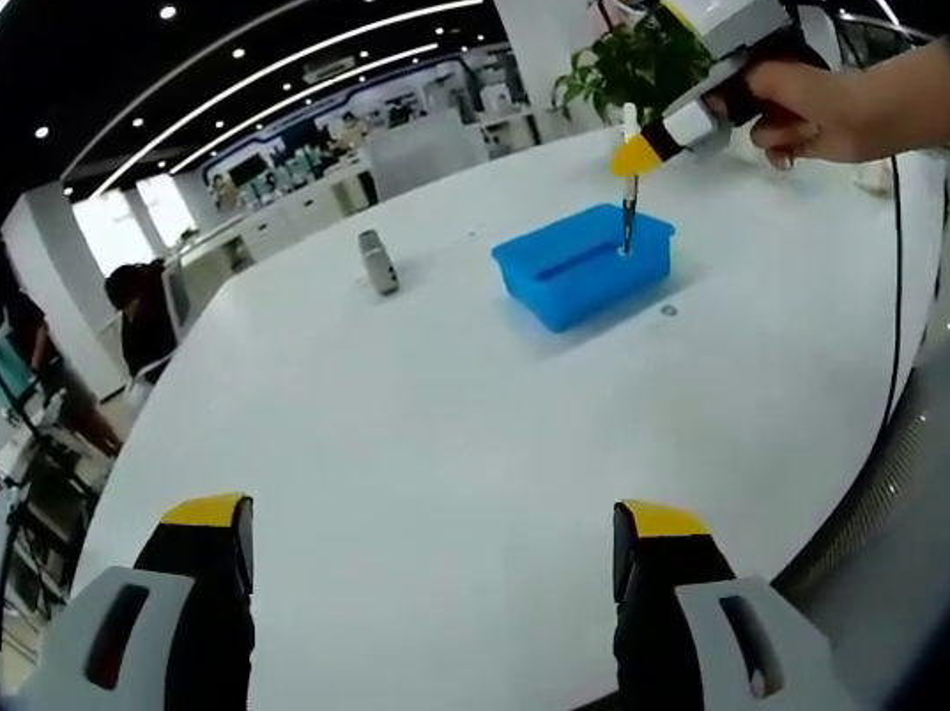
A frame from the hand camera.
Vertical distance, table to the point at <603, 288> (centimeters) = 2.6
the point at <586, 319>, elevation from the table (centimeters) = 0.0
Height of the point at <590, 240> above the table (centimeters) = 1.8
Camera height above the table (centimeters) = 21.6
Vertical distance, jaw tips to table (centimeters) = 10.9
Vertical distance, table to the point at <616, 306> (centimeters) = 0.0
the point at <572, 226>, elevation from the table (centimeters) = 4.2
